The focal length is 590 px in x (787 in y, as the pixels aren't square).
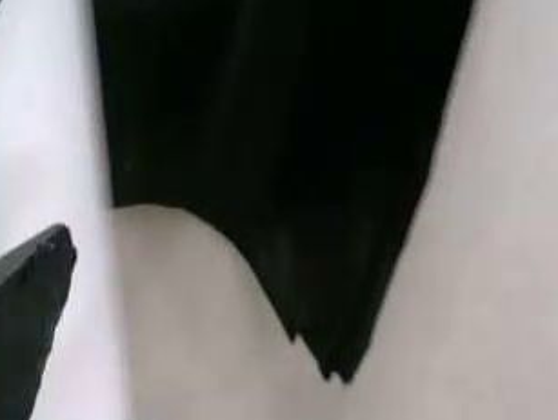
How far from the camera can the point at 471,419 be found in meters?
0.44

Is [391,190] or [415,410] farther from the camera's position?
[415,410]

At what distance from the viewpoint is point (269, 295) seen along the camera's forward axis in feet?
1.36

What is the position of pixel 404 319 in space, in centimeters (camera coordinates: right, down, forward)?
(9.0, 5.9, 42.4)

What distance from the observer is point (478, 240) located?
40.0cm

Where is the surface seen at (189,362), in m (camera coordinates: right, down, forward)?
(-0.072, 0.092, 0.468)

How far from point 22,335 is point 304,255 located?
263mm

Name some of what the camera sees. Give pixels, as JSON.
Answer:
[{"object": "white bin wall", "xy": [60, 211]}]

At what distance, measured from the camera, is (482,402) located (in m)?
0.43

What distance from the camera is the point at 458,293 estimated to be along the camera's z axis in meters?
0.41

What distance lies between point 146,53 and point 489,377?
0.29 metres

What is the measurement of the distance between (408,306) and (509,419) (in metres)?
0.10

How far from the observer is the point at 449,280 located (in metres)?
0.41

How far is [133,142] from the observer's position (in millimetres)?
376

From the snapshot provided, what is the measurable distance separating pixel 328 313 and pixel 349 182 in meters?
0.06

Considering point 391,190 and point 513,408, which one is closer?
point 391,190

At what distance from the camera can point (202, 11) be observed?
339 mm
